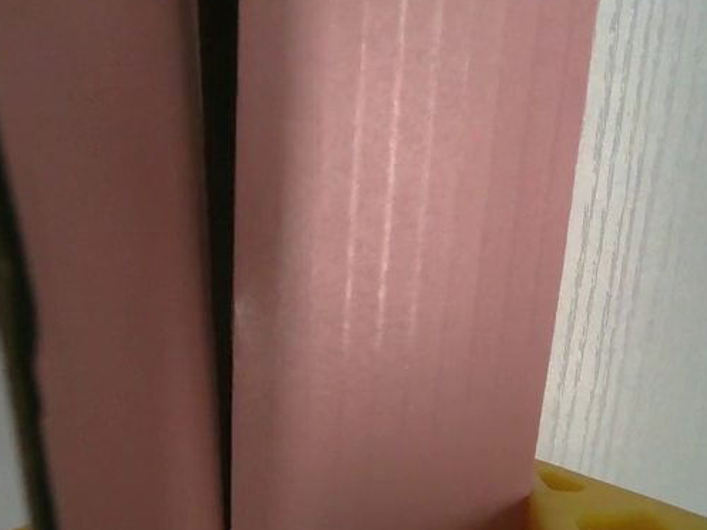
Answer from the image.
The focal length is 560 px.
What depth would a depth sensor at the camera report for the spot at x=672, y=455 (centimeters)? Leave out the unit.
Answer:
18.7
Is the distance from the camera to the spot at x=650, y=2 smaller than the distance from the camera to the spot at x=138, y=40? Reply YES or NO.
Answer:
NO
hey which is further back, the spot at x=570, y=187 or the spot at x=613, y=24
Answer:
spot at x=613, y=24
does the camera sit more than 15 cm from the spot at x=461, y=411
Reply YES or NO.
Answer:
NO
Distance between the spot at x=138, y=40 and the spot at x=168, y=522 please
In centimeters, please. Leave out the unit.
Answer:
4.9
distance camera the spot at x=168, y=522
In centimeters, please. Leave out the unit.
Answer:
6.1
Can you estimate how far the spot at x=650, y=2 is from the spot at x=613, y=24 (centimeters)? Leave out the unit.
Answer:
1.3
